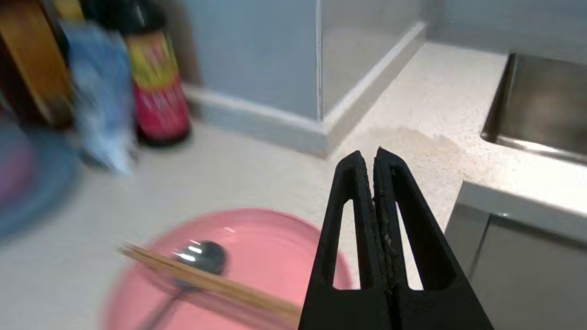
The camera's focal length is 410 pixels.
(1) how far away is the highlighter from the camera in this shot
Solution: No highlighter in this image
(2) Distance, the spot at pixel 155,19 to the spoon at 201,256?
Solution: 271 mm
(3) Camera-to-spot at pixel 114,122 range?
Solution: 521 mm
